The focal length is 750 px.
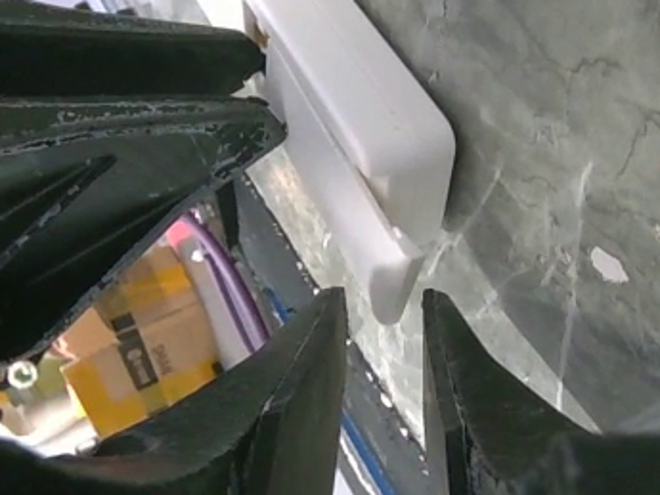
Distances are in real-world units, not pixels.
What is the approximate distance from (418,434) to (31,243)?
13.4cm

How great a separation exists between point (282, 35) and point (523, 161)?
0.058 meters

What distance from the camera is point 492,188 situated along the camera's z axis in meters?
0.136

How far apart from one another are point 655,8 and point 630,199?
28 mm

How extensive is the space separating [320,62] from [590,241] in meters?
0.064

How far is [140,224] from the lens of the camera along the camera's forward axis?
0.170 meters

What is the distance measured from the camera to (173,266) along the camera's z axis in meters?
0.799

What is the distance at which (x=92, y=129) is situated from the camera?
143 millimetres

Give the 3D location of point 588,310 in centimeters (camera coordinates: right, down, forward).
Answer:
(4.3, 1.0, 12.1)

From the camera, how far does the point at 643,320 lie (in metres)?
0.108

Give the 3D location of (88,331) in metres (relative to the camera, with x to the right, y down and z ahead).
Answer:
(-0.230, 0.080, 0.756)

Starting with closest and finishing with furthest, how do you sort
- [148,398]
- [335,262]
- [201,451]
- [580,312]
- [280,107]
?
1. [201,451]
2. [580,312]
3. [280,107]
4. [335,262]
5. [148,398]

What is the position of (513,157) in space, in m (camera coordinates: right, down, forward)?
(0.031, -0.015, 0.126)

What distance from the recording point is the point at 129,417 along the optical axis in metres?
0.810

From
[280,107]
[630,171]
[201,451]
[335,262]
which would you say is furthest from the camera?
[335,262]

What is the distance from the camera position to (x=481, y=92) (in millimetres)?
128

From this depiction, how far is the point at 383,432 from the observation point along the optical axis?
0.279 metres

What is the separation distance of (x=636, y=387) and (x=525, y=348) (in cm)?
3.4

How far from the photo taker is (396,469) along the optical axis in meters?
0.279

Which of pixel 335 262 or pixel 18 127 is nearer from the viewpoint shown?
pixel 18 127

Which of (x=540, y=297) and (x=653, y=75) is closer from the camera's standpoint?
(x=653, y=75)

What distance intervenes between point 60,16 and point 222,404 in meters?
0.104
